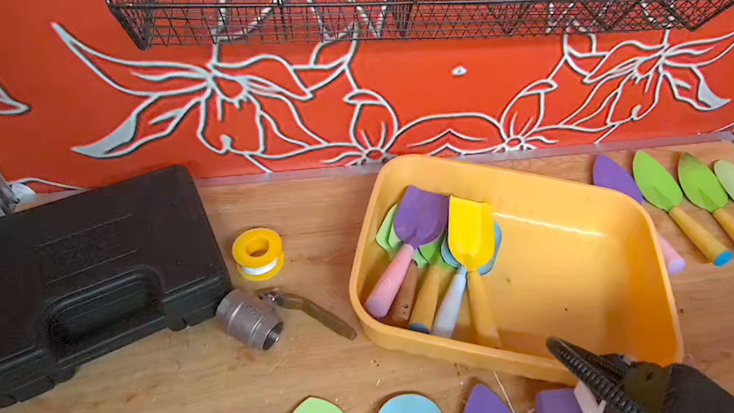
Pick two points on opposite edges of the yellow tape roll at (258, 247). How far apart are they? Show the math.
Physical size ~ 6.2 cm
Opposite edges: (252, 228), (265, 279)
Size in pixels = sqrt((265 - 252)**2 + (279 - 228)**2) = 53 px
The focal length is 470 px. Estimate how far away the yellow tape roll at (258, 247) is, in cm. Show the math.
Distance = focal length * physical size / size in pixels = 470 * 6.2 / 53 = 55.0 cm
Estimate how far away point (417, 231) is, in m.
0.605
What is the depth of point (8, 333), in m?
0.433
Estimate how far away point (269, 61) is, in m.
0.588
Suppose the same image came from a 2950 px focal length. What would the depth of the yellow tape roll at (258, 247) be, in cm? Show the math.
Distance = focal length * physical size / size in pixels = 2950 * 6.2 / 53 = 345.1 cm
